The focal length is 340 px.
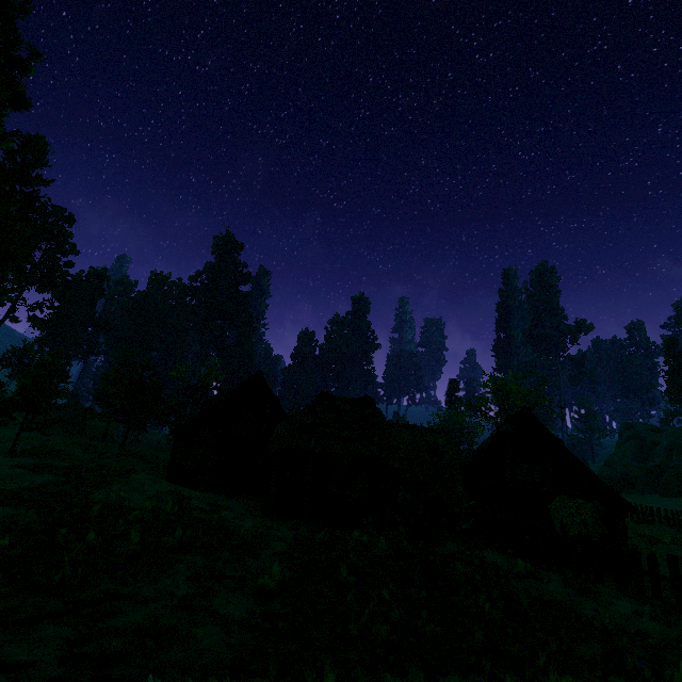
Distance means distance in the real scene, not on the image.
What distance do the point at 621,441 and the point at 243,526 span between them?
78.7m

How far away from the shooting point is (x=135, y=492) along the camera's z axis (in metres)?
13.6

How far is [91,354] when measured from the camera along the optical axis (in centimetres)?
7125

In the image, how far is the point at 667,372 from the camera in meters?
63.6

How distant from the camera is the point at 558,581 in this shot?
1052 cm

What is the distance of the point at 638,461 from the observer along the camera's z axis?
58.4 meters

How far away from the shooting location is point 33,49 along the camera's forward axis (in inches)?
1025

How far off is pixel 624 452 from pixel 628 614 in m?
69.0

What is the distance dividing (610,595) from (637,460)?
66.7 m

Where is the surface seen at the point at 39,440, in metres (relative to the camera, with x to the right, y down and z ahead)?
(-25.08, 8.30, 28.41)

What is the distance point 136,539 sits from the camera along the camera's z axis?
803cm

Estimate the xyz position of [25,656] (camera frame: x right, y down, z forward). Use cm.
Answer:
(-400, 400, 432)

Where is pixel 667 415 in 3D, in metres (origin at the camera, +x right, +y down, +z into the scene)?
(67.77, 15.37, 70.75)

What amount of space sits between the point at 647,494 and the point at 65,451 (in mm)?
68821

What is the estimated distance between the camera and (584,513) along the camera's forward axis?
17562 millimetres

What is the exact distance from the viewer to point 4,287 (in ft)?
142
